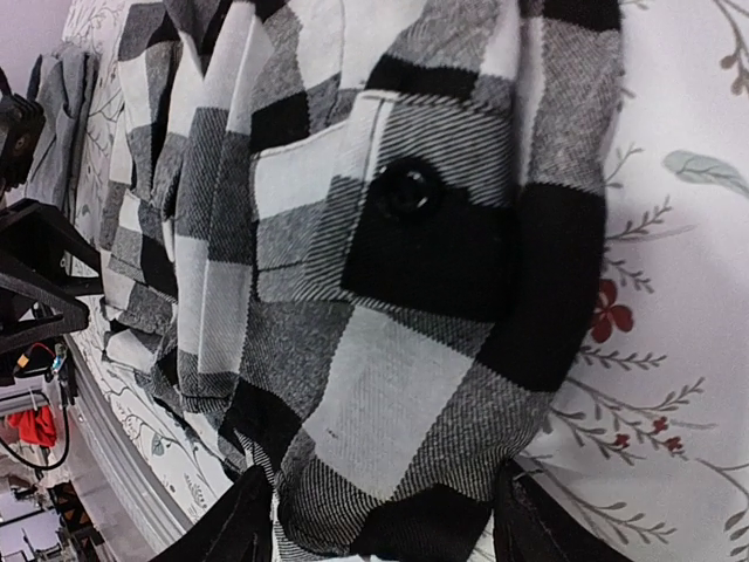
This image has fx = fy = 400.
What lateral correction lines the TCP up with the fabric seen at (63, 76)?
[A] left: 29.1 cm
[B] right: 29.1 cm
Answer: A
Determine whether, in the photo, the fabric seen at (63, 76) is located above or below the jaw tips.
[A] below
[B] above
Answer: B
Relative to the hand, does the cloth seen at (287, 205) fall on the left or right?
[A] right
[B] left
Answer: B
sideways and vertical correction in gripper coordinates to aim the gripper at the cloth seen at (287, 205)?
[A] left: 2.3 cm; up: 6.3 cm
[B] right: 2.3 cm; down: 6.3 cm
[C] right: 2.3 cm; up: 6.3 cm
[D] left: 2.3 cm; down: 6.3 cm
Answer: A
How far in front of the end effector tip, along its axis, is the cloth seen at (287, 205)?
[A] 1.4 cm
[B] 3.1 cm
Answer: B
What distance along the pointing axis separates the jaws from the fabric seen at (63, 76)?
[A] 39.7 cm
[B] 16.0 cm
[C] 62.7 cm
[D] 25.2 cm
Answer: D
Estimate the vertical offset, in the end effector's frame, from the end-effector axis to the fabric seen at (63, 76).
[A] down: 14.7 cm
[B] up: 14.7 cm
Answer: B
